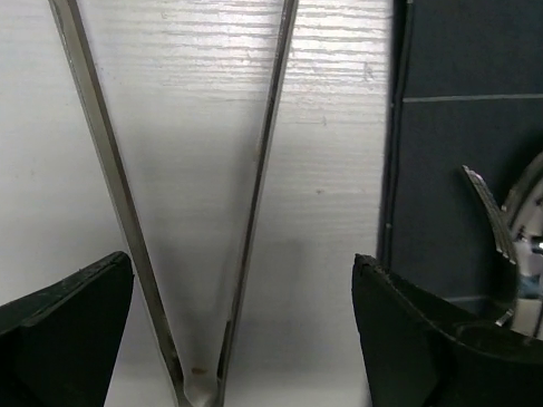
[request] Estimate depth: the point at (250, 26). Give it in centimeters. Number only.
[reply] 17.0
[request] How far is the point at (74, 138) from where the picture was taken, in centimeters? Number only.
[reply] 17.5
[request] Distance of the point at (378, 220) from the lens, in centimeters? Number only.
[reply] 18.9
